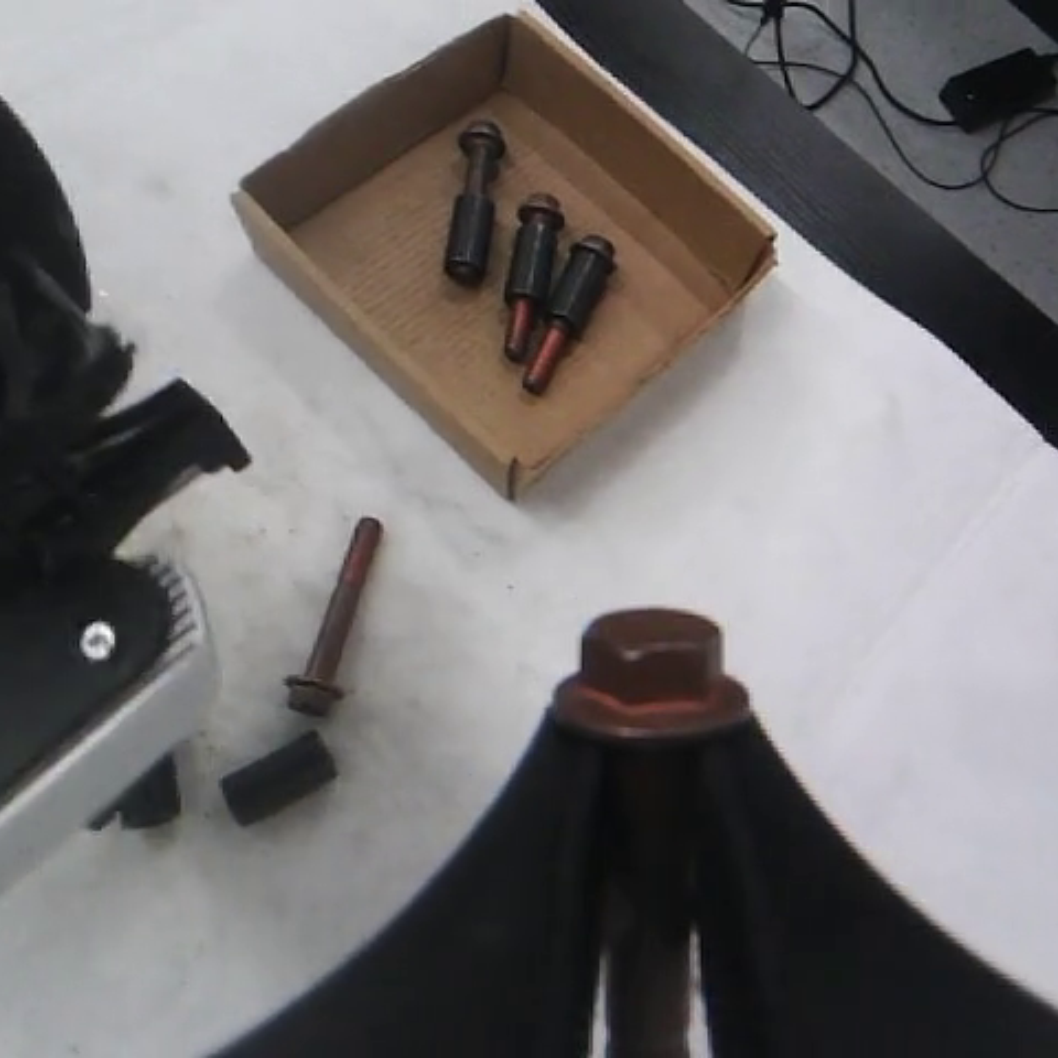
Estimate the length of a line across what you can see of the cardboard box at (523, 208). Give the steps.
True size ≈ 15.7 cm
Edges: (369, 363), (634, 98)
Apparent size = √((634 − 369)² + (363 − 98)²) = 375 px
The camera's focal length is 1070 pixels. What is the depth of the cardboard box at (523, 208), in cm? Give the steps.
Distance = focal length × true size / apparent size = 1070 × 15.7 / 375 = 44.8 cm
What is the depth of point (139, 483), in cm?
23.3
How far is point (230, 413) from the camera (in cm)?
41.9
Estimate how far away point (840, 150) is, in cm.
51.5
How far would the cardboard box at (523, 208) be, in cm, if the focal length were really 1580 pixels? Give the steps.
Distance = focal length × true size / apparent size = 1580 × 15.7 / 375 = 66.1 cm
